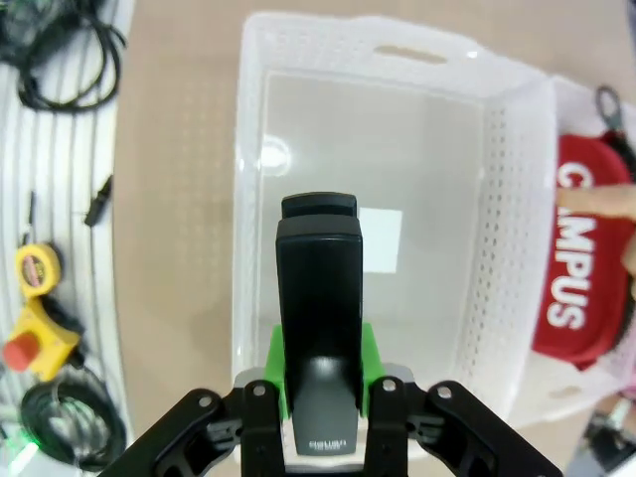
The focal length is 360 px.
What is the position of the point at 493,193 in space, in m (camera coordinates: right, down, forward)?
(0.146, -0.043, 0.275)

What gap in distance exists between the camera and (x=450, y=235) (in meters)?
0.291

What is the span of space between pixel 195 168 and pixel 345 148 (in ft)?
0.371

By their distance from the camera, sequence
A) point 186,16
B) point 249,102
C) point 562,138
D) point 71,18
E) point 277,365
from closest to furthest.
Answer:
1. point 277,365
2. point 249,102
3. point 186,16
4. point 562,138
5. point 71,18

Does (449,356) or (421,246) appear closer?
(421,246)

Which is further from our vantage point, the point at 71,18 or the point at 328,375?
the point at 71,18

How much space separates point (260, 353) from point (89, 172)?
28.8 cm

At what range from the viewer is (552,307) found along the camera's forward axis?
288 mm

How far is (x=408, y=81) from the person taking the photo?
25.6cm

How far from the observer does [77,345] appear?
380mm

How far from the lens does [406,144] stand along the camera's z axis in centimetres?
27.3

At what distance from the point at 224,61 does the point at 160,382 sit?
0.265 metres

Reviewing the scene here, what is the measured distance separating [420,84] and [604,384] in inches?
14.73

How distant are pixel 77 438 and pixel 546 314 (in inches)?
23.96

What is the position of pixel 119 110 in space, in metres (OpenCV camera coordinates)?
(-0.152, -0.103, 0.233)

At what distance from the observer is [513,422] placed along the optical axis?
256 millimetres

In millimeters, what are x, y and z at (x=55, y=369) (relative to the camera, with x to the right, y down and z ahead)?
(-317, 149, 334)

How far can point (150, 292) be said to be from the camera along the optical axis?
261 mm

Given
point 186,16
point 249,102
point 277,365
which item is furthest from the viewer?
point 186,16

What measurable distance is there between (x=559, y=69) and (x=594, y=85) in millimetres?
65

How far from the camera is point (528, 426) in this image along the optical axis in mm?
361

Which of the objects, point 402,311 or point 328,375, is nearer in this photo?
point 328,375

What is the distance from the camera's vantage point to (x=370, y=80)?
257mm
